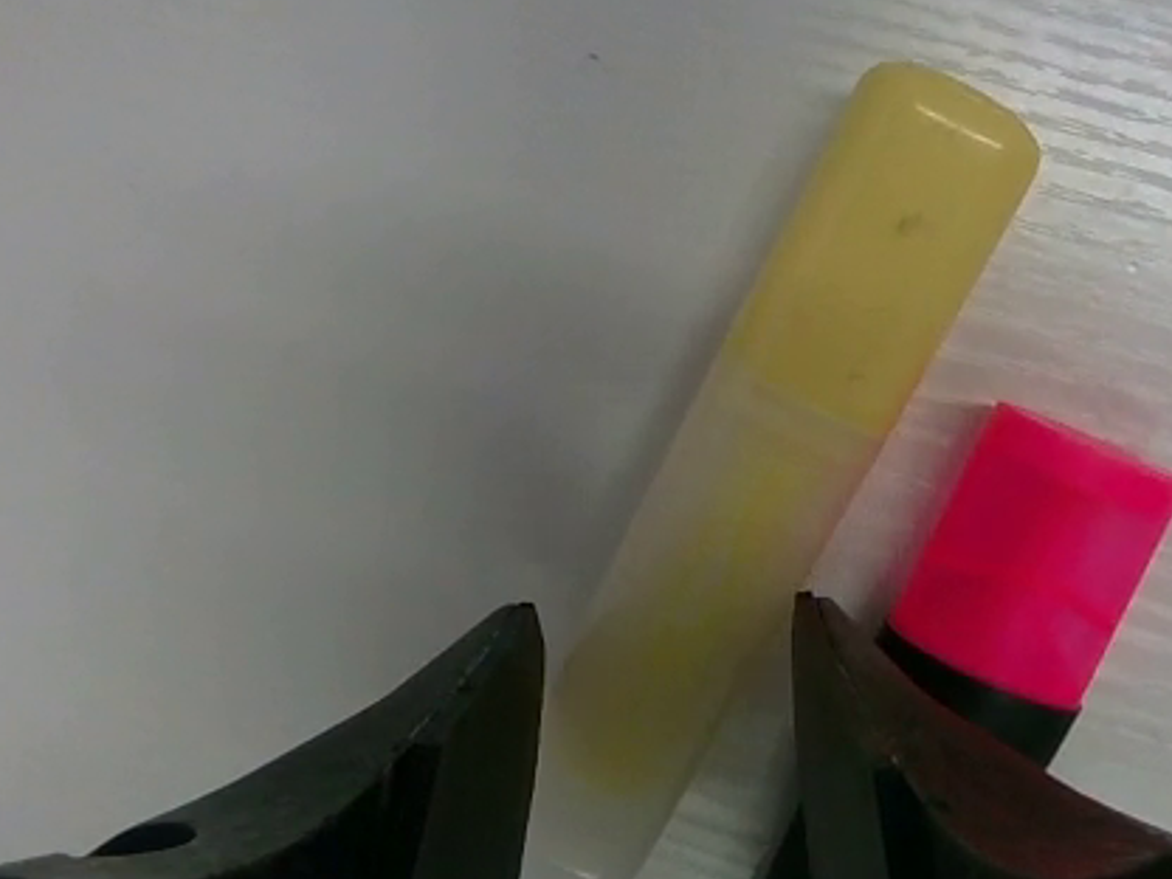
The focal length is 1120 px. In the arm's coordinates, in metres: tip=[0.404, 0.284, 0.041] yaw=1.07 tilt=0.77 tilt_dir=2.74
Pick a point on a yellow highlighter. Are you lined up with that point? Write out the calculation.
Yellow highlighter: at (919, 178)
Spot straight below the gripper: (665, 625)
Gap right in the picture ≈ 0.032 m
Gap up in the picture ≈ 0.055 m
Picture right, in the arm's axes = (cos(yaw), sin(yaw)) = (cos(1.07), sin(1.07)) = (0.480, 0.877)
Picture up, in the arm's axes = (-sin(yaw), cos(yaw)) = (-0.877, 0.480)
Move = gap right × picture right + gap up × picture up = 0.032 × (0.480, 0.877) + 0.055 × (-0.877, 0.480) = (-0.033, 0.054) m
Goal = tip + move = (0.404, 0.284) + (-0.033, 0.054) = (0.371, 0.338) m
Length of the move = √((-0.033)² + 0.054²) = 0.063 m
Lined up (within 0.02 m)? 0.063 ≥ 0.02, so no
